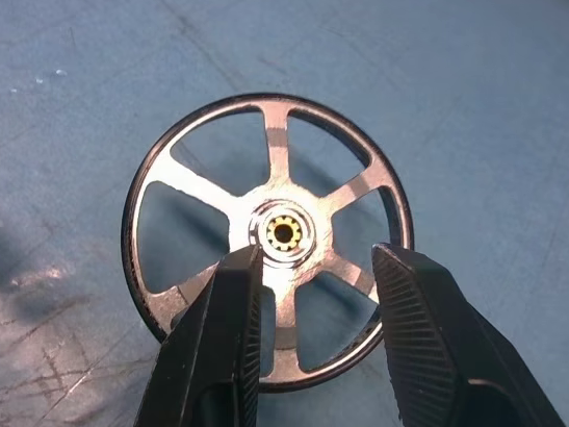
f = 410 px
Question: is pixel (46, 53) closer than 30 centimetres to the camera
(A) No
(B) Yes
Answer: B

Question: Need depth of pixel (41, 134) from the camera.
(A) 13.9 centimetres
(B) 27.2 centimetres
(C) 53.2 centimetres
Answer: A

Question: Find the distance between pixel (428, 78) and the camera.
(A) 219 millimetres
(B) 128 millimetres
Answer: A

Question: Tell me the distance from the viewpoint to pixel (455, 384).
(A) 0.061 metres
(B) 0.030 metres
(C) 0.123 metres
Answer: A

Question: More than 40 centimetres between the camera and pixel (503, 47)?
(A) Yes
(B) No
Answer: B

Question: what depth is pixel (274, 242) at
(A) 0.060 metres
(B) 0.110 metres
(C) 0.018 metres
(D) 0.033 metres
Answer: B

